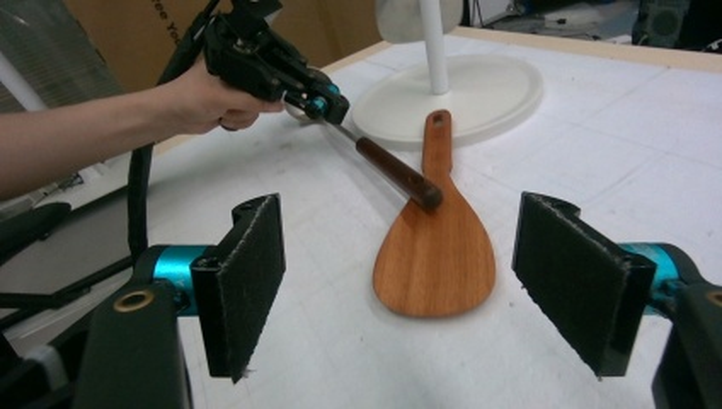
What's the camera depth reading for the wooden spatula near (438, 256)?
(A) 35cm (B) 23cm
(B)
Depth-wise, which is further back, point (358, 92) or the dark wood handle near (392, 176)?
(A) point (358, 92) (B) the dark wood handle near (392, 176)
(A)
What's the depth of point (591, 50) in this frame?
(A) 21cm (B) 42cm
(B)
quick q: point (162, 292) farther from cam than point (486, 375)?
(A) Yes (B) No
(B)
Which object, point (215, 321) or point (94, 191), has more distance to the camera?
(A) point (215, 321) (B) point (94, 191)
(B)
